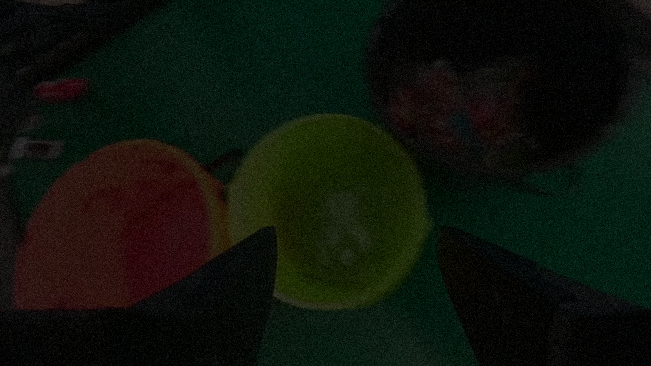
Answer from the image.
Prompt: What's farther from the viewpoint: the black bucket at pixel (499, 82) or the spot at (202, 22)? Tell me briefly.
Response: Looks like the spot at (202, 22).

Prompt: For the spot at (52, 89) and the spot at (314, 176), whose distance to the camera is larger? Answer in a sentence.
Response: The spot at (52, 89) is more distant.

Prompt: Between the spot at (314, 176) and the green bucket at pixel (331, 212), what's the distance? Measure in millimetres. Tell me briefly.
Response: Around 45 mm, point to point.

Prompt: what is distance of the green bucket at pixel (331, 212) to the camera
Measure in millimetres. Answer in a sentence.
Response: It's about 359 mm away.

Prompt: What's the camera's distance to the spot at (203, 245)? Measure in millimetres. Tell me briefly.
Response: Maybe 376 mm.

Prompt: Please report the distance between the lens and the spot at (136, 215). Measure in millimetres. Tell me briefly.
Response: 349 mm, roughly.

